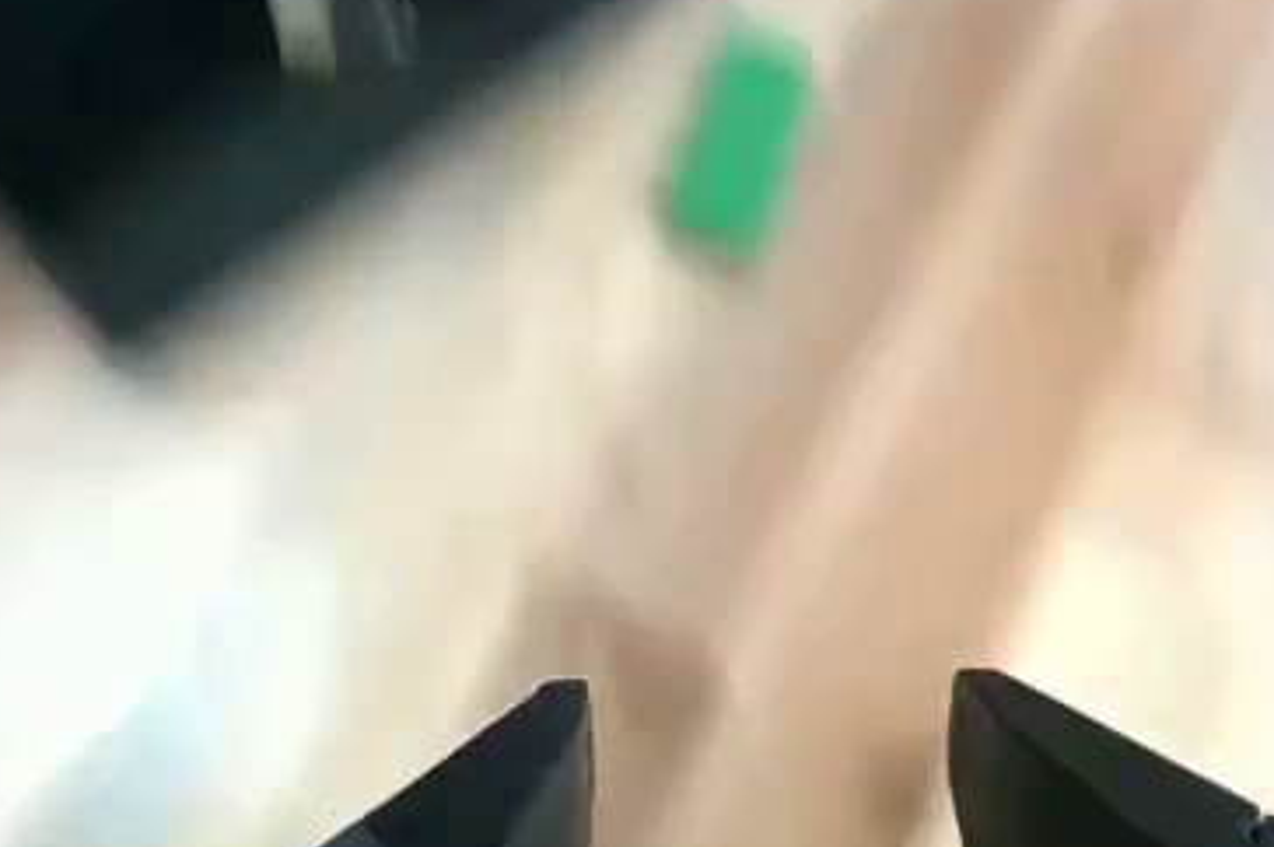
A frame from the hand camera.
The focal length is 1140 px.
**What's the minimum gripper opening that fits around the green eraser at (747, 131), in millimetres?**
22

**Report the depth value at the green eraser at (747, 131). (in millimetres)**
216

